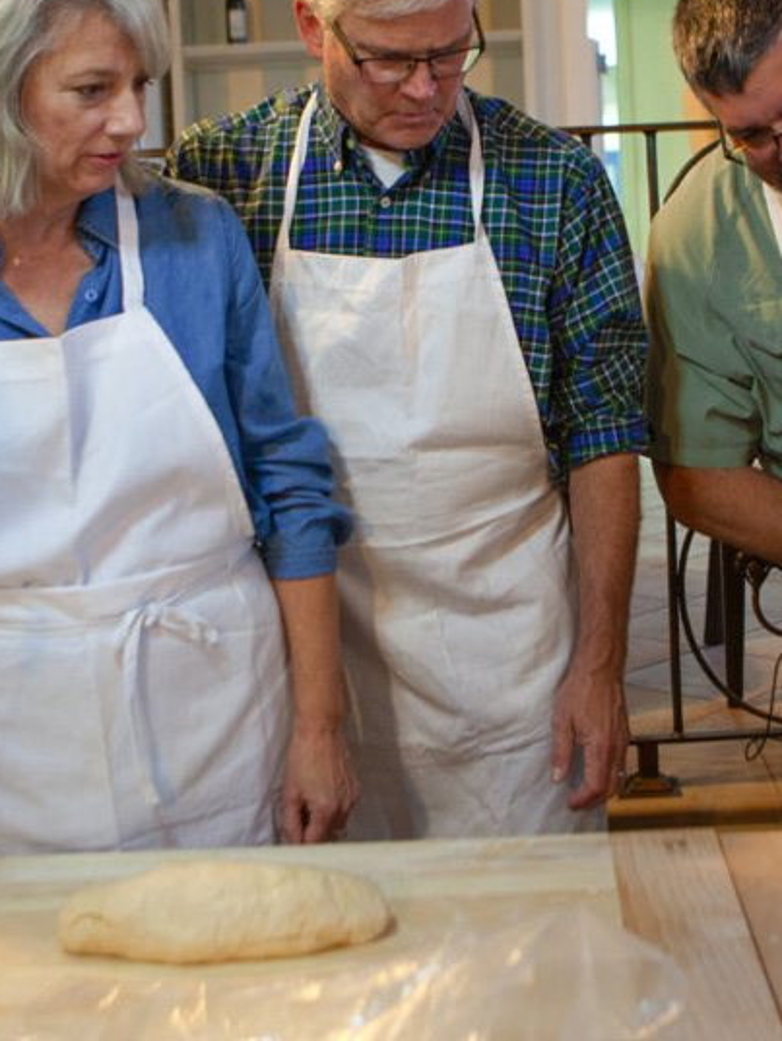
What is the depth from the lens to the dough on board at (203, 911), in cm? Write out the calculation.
Opposite edges: (57, 911), (391, 911)
True size across the line of sight ≈ 22.5 cm
Apparent size = 391 − 57 = 334 px
Focal length ≈ 1550 px
Distance = focal length × true size ÷ apparent size = 1550 × 22.5 ÷ 334 = 104.4 cm
